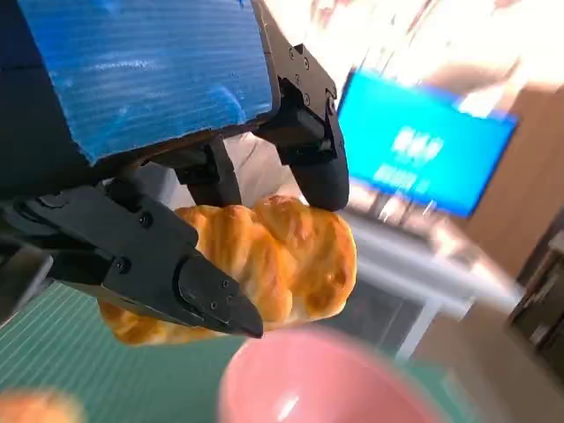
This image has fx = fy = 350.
Question: Range to the surface at (x=352, y=155)? Reply in plain English.
Answer: The distance between the camera and the surface at (x=352, y=155) comes out to 1.156 metres.

Question: Need depth of the surface at (x=97, y=363) from the camera. Reply in plain English.
Answer: The surface at (x=97, y=363) has a depth from the camera of 0.326 metres.

Question: Tell me how far into the scene the surface at (x=42, y=392) sits, measured from the camera. Reply in plain English.
Answer: Seen from the camera, the surface at (x=42, y=392) lies at a depth of 0.281 metres.

Question: In this picture, how far from the camera is the surface at (x=420, y=124)? Reply in plain English.
Answer: From the lens, the surface at (x=420, y=124) is about 1.151 metres away.

Question: What is the depth value of the surface at (x=394, y=236)? Reply in plain English.
Answer: The depth at the surface at (x=394, y=236) is 1.050 metres.

Question: Looking from the camera, how much further away is the surface at (x=431, y=163) than the surface at (x=100, y=363)? Reply in plain English.
Answer: The surface at (x=431, y=163) is farther from the camera than the surface at (x=100, y=363) by 0.876 metres.

Question: How far apart, point to point, are the surface at (x=100, y=363) and the surface at (x=97, y=363)? Reply in plain English.
Answer: The direct distance between the surface at (x=100, y=363) and the surface at (x=97, y=363) works out to 0.002 metres.

